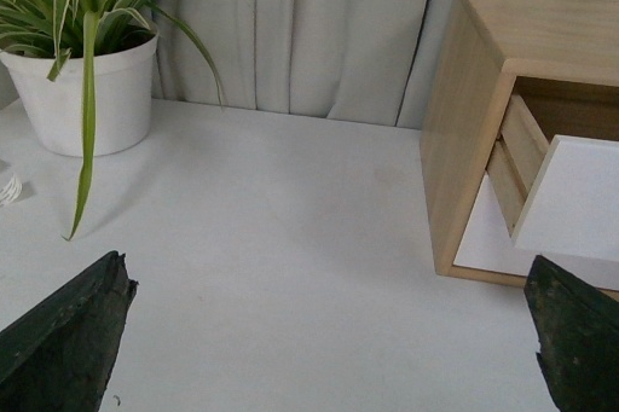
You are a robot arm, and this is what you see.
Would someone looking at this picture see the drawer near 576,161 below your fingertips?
No.
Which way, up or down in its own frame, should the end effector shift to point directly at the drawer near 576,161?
Down.
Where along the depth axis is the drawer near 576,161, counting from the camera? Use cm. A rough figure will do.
27 centimeters.
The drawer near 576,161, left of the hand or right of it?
Right.
